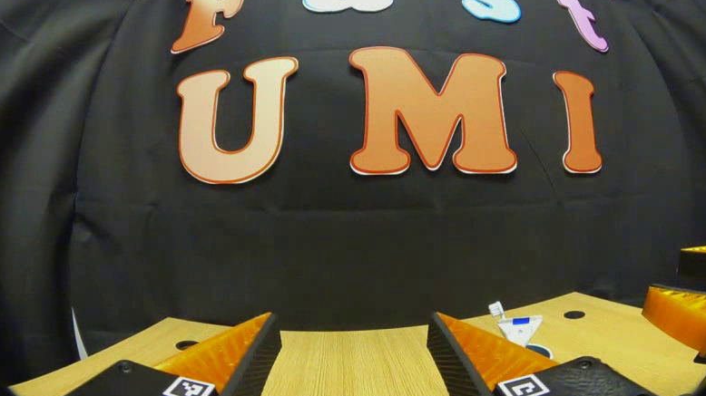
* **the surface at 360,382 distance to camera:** 0.381 meters
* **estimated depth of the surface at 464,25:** 0.634 meters
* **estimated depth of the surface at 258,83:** 0.612 meters
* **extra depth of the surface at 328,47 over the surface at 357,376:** 0.218 meters
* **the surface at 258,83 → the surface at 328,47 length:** 0.201 meters
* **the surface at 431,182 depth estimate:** 0.618 meters
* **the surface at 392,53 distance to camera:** 0.617 meters
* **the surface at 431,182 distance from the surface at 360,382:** 0.474 meters
